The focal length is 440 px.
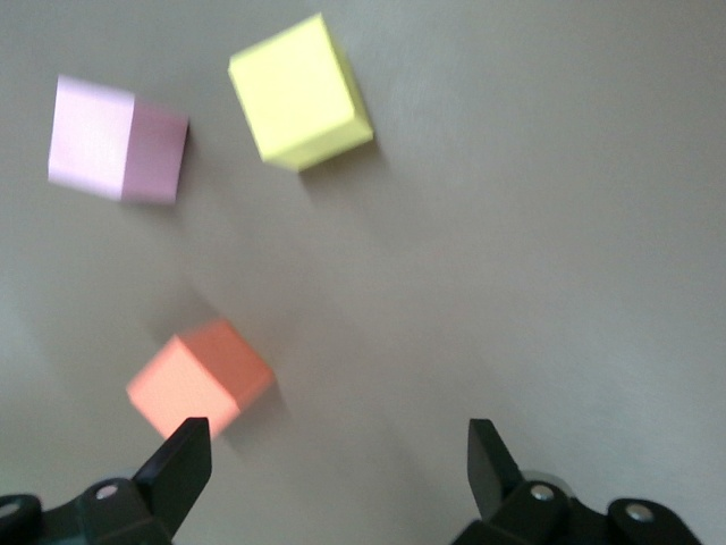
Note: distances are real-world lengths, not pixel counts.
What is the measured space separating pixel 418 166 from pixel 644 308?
179mm

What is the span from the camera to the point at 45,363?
15.41 inches

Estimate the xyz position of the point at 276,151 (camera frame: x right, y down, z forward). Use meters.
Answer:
(-0.054, -0.075, 0.262)

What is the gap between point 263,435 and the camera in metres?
0.357

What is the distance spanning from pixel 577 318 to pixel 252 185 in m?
0.252

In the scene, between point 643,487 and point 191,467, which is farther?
point 643,487

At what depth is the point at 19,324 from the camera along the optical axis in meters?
0.391

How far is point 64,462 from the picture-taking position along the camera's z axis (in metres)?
0.402

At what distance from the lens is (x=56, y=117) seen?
291 millimetres

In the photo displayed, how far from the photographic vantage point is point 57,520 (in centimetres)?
10.0

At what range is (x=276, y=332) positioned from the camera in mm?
343

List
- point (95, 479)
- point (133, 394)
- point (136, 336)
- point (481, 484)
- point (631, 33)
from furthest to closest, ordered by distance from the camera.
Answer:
point (95, 479)
point (136, 336)
point (133, 394)
point (631, 33)
point (481, 484)

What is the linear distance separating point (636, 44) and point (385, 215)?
0.622 ft

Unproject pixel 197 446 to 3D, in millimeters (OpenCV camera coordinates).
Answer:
(-54, 54, 141)

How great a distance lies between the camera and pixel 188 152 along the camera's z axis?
0.338 meters

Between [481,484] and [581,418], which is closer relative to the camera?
[481,484]

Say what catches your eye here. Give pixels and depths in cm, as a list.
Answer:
- yellow block (301,91): 25.4 cm
- pink block (114,140): 28.5 cm
- orange block (199,380): 29.0 cm

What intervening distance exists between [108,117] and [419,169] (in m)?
0.208
